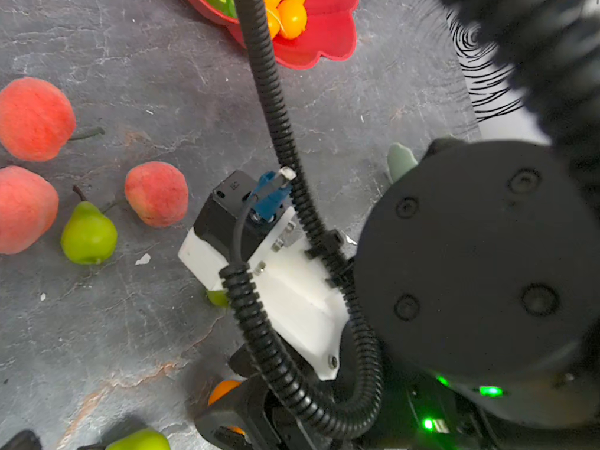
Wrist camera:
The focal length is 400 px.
- What depth would a depth sensor at the camera report for the spot at 91,233, in mm?
- 202 mm
- Would you say the spot at 82,22 is behind the spot at 471,150, depth-wise, from the camera's view? Return a boolean.
- true
- Say how far the spot at 91,233 is from the spot at 36,442. Answer in mm.
- 138 mm
- Estimate depth: the spot at 36,442. Answer in mm.
- 83 mm
- How far do you reckon the spot at 200,334 is from the spot at 471,150, in mm?
- 212 mm
- Could you tell me how far apart the spot at 82,22 and the spot at 63,423 really are, in mm?
- 244 mm
- distance camera the spot at 41,245
Answer in mm.
- 206 mm
